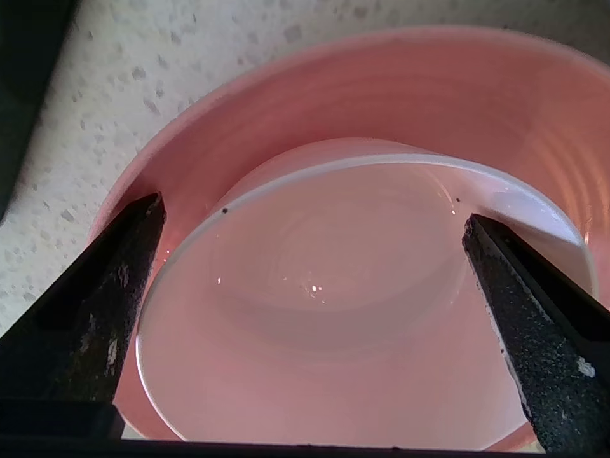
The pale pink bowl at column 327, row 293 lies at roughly 0.146 m from the camera.
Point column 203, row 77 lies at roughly 0.114 m from the camera.
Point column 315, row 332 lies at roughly 0.149 m from the camera.
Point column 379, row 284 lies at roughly 0.146 m from the camera.
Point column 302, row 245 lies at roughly 0.136 m from the camera.
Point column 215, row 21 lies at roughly 0.107 m from the camera.
